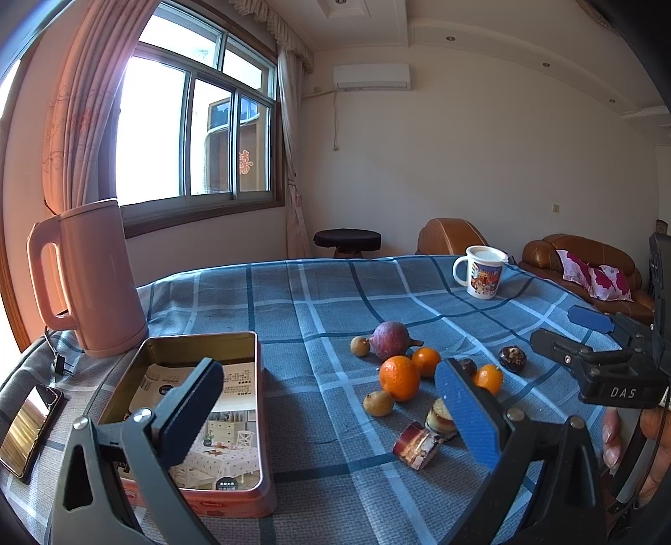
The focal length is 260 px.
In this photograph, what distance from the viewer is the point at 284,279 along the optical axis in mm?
481

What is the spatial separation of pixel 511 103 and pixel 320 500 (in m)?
3.219

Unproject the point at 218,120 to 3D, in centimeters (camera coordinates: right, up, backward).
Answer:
(-79.1, 120.0, -143.9)

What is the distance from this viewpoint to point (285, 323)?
0.396 meters

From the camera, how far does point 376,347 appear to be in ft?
0.974

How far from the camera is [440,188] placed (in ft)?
7.312

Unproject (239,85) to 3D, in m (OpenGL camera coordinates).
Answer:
(-0.678, 1.537, -1.422)

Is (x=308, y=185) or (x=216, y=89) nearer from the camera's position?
(x=216, y=89)

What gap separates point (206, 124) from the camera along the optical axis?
1.342 metres

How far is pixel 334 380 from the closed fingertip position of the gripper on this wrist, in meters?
0.159

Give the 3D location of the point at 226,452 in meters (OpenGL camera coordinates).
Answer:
(-0.087, -0.142, -0.175)

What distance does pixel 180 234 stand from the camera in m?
1.222

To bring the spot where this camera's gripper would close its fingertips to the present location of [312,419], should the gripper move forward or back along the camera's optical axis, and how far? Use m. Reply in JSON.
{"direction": "forward", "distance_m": 0.091}

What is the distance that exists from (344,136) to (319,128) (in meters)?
0.291

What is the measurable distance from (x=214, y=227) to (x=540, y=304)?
166.2cm

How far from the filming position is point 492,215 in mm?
2147

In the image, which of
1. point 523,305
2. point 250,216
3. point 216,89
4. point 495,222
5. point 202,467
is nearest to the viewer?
point 202,467

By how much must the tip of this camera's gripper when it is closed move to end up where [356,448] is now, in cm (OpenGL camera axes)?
(2.5, -10.3, -5.7)

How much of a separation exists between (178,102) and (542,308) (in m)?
1.865

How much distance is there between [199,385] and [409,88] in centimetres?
283.7

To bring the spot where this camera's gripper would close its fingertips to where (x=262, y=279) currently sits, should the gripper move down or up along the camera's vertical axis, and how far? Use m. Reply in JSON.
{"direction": "up", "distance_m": 0.048}

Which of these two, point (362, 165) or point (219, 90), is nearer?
point (219, 90)

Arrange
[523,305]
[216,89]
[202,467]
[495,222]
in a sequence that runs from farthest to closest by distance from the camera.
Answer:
[495,222] > [216,89] > [523,305] > [202,467]

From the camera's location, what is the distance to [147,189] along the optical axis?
1.033 m

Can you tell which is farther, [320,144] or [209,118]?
[320,144]

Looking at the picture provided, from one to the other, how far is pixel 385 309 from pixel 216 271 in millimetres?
330

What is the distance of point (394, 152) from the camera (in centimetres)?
223.0
